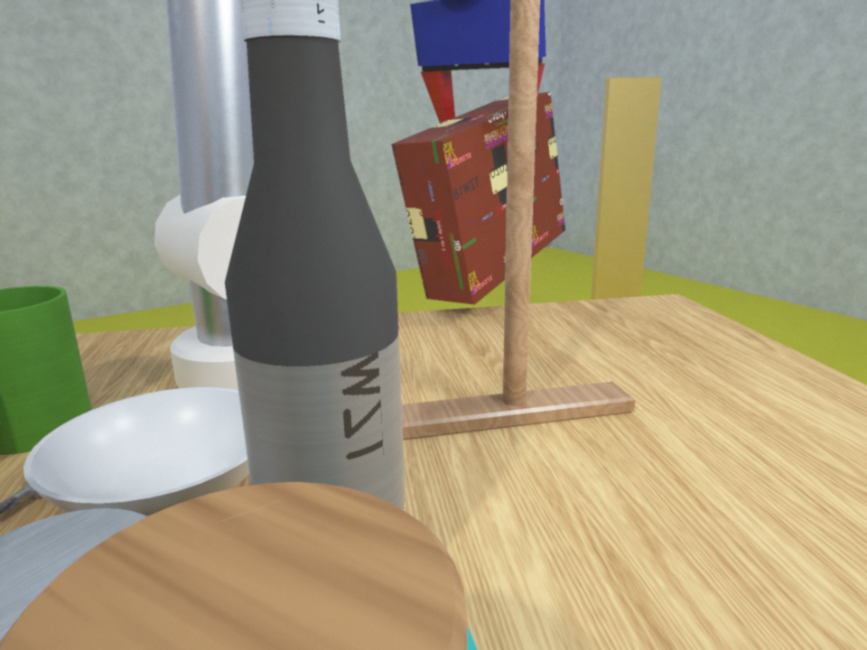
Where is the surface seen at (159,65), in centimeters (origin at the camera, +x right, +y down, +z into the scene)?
(-142.4, -134.9, 313.9)

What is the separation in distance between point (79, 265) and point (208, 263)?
3286 millimetres

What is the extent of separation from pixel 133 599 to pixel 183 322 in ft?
10.898

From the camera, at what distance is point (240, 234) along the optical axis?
19.8 centimetres

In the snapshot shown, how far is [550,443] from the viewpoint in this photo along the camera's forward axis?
372 millimetres

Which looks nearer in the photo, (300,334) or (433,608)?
(433,608)

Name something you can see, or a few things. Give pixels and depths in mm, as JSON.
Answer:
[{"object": "bowl", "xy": [143, 452], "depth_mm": 356}, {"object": "bottle", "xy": [311, 273], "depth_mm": 188}]

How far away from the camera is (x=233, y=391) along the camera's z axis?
37.3 cm

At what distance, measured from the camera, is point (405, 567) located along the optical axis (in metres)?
0.112

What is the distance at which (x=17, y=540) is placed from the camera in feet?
0.784

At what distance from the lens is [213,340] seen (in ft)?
1.459

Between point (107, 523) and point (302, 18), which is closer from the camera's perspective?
point (302, 18)

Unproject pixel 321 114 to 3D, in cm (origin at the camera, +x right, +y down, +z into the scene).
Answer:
(-3.5, -6.5, 18.7)

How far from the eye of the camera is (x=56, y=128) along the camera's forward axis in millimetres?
2982

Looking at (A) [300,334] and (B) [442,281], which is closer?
(A) [300,334]

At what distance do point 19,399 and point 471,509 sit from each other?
278 mm

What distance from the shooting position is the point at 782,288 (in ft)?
10.998

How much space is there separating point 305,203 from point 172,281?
357.9 cm
